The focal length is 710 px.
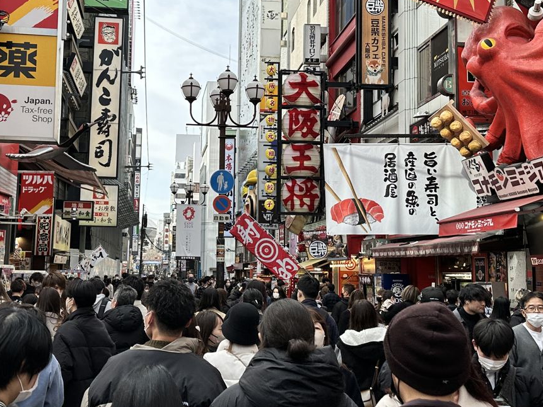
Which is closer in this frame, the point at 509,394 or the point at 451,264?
the point at 509,394

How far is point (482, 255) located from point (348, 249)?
9.87 metres

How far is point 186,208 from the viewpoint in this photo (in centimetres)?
2171

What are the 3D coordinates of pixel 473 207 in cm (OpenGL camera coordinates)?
(463, -8, -1691)

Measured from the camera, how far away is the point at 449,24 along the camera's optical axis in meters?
19.1

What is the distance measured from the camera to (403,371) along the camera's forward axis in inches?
99.3

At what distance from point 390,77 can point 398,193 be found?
9067 millimetres

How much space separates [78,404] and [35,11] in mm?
11995

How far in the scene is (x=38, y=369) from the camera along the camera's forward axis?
9.44 feet

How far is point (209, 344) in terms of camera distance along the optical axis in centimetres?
739

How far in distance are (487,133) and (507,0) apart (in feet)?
11.5

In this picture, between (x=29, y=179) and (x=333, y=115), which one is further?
(x=333, y=115)

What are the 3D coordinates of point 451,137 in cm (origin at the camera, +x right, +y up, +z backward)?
(387, 146, -1577)

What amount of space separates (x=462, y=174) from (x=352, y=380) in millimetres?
11299

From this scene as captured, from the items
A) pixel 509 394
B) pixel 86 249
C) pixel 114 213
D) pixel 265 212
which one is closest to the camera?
pixel 509 394

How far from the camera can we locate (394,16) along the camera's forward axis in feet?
80.0

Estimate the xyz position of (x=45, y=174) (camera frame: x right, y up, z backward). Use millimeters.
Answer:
(-7874, 1019, -23985)

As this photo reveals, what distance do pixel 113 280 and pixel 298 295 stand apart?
22360 mm

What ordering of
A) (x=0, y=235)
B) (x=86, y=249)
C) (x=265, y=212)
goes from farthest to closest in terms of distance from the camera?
(x=86, y=249)
(x=265, y=212)
(x=0, y=235)

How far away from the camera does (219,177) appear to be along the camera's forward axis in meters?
21.7

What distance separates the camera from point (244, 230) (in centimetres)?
1323

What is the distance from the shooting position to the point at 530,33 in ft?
48.0

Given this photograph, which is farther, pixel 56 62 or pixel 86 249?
pixel 86 249
